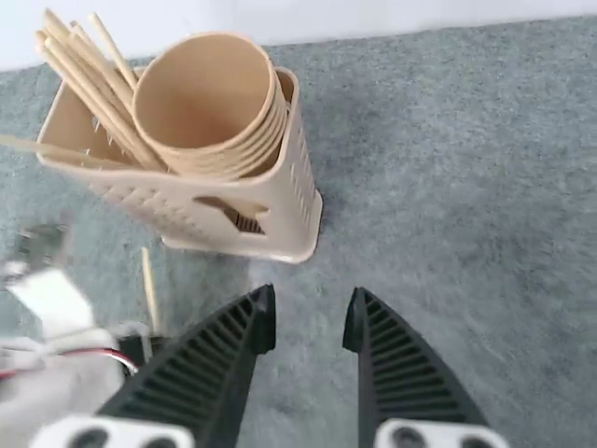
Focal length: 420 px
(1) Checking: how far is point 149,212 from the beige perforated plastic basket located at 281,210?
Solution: 9.4 centimetres
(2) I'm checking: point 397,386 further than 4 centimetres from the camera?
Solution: yes
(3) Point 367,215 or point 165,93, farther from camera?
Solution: point 367,215
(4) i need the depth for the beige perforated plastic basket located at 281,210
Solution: 26.9 centimetres
